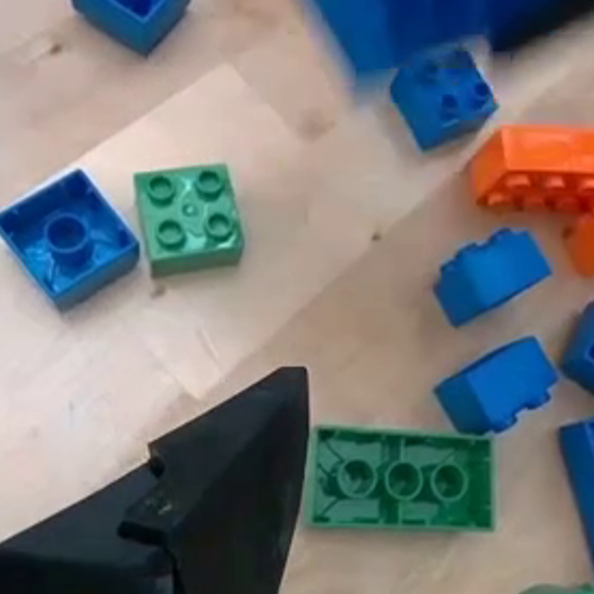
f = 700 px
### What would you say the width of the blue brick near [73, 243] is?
1.3 inches.

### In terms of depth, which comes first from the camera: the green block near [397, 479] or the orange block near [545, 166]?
The green block.

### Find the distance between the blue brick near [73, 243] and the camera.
9.0 inches.

